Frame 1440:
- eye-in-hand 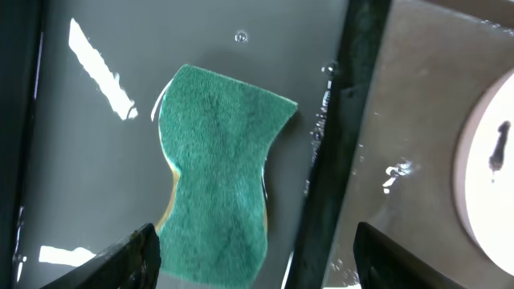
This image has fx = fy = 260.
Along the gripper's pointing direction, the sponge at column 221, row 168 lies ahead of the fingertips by 0.05 m.
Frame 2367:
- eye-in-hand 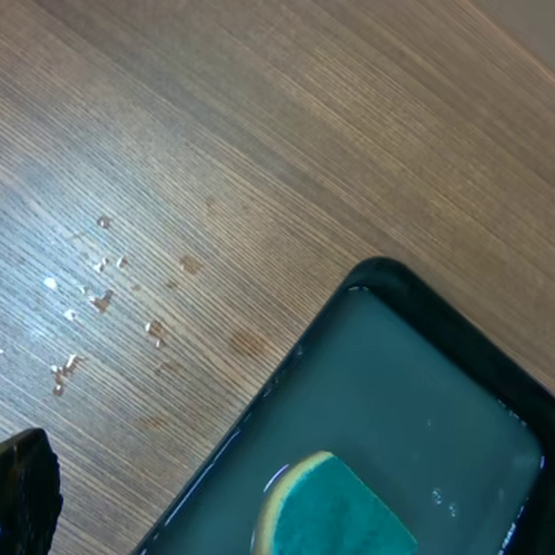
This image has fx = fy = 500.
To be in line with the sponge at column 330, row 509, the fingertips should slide 0.01 m right.
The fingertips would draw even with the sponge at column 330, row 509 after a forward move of 0.10 m.
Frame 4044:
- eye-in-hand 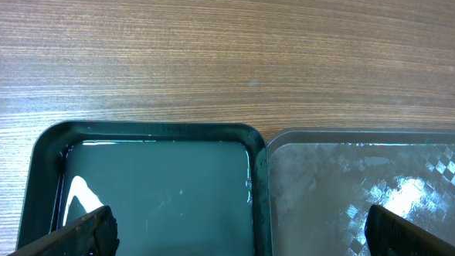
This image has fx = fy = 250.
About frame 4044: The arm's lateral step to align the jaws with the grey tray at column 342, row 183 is 0.11 m right.
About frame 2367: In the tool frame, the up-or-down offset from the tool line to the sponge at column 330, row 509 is 0.14 m down.
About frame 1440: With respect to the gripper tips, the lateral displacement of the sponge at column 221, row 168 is 0.02 m left.
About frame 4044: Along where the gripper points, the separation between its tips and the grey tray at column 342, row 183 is 0.15 m.
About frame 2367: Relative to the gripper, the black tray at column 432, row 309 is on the right.
